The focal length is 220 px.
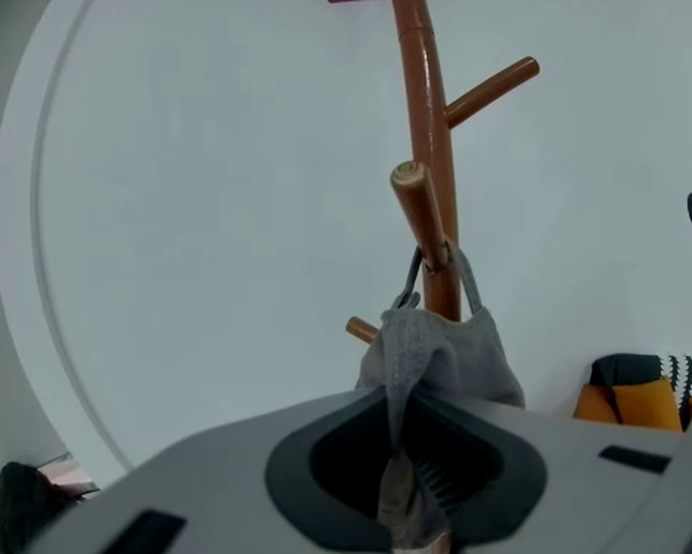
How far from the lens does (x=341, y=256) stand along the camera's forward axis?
59.9 cm

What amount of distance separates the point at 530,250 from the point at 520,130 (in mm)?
320

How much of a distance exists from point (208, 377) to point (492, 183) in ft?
2.781

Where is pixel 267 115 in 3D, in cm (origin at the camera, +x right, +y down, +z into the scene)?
(-19.6, -36.9, 45.7)

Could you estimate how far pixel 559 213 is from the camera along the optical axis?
383 mm

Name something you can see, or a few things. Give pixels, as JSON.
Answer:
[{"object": "low peg", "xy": [421, 206]}]

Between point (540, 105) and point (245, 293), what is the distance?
0.846 metres

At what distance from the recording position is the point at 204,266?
453 mm

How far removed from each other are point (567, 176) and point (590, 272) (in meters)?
0.260

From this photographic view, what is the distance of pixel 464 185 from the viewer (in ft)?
1.725

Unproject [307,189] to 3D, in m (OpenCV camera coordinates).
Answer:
(-0.100, -0.217, 0.546)

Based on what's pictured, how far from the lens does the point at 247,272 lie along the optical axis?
48.7 cm

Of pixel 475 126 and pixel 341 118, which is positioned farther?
pixel 341 118

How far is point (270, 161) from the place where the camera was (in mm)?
481

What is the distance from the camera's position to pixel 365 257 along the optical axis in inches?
24.41

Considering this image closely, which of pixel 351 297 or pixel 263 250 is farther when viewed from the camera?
pixel 351 297

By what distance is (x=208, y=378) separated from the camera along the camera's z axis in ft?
1.546
